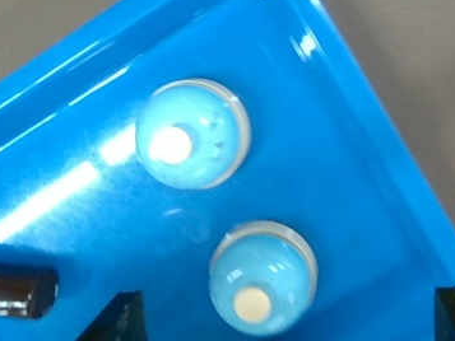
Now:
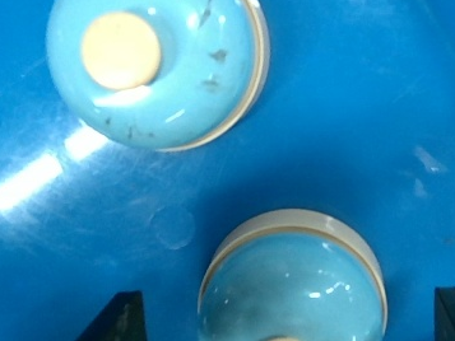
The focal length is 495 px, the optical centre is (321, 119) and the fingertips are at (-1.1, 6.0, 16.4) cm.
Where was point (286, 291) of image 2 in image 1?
[254, 264]
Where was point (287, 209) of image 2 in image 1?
[260, 220]
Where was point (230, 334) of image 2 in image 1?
[225, 287]
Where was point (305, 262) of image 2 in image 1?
[266, 249]
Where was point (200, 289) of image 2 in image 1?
[210, 264]
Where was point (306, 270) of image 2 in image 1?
[266, 253]
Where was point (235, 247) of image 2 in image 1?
[230, 242]
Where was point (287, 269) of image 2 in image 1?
[256, 253]
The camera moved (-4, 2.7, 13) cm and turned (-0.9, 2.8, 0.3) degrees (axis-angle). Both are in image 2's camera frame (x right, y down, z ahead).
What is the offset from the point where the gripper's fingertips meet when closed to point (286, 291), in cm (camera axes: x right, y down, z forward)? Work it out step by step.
Match in image 1: (254, 264)
Lens distortion: small
Without the rotation = (254, 264) rotated by (0.9, -2.8, -0.3) degrees = (230, 257)
Disparity in x = 230 - 286 = -56 px
Pixels from centre = 230 - 321 = -91 px
Depth = (focal length * move right - pixels from centre * move ahead) / disparity = (495 * (-4) - (-91) * 13) / (-56) = (-1980 - (-1183)) / (-56) = -797 / (-56) = 14.2 cm
Right of the camera = (x - centre x) * depth / focal length = (286 - 321) * 14.2 / 495 = -1.0 cm
Down from the camera = (y - centre y) * depth / focal length = (291 - 119) * 14.2 / 495 = 4.9 cm
From the fingertips = (right, down, depth) - fingertips = (-1.0, 4.9, 14.2) - (-1.1, 6.0, 16.4) = (0.1, -1.1, -2.2) cm
Between the fingers? maybe
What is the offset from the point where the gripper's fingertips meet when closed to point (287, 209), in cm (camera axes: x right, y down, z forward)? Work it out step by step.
Match in image 1: (260, 220)
Lens distortion: small
Without the rotation = (260, 220) rotated by (0.9, -2.8, -0.3) degrees = (236, 213)
Disparity in x = 236 - 287 = -51 px
Pixels from centre = 236 - 321 = -85 px
Depth = (focal length * move right - pixels from centre * move ahead) / disparity = (495 * (-4) - (-85) * 13) / (-51) = (-1980 - (-1105)) / (-51) = -875 / (-51) = 17.2 cm
Right of the camera = (x - centre x) * depth / focal length = (287 - 321) * 17.2 / 495 = -1.2 cm
Down from the camera = (y - centre y) * depth / focal length = (209 - 119) * 17.2 / 495 = 3.1 cm
From the fingertips = (right, down, depth) - fingertips = (-1.2, 3.1, 17.2) - (-1.1, 6.0, 16.4) = (-0.1, -2.9, 0.8) cm
Between the fingers? no
